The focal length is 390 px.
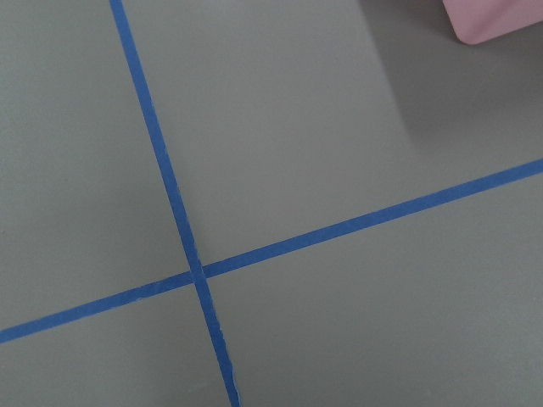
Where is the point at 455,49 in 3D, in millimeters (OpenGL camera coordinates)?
(142, 121, -306)

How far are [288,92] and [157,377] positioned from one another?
246 millimetres

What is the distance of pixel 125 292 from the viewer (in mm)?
313

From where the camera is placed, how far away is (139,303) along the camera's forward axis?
0.312 m

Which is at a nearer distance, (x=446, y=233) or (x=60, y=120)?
(x=446, y=233)

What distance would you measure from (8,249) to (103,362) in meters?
0.120

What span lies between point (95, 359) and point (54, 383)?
3.9cm

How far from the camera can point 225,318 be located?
307 millimetres

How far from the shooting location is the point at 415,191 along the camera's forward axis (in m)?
0.303

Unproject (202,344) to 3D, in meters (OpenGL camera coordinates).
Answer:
(-0.054, -0.108, -0.307)

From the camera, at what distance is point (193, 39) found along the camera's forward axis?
1.044 ft

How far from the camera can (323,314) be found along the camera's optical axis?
303 millimetres

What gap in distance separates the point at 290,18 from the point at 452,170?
17.4cm

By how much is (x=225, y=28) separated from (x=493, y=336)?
1.036 feet

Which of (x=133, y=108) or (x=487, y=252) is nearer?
(x=487, y=252)

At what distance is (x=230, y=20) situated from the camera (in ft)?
1.040

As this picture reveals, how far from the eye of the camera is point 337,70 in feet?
1.018

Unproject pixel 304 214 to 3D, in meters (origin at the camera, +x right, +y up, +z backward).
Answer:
(0.025, -0.006, -0.307)

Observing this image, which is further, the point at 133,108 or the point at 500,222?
the point at 133,108

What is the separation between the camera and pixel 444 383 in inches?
11.64

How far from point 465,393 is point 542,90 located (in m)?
0.238
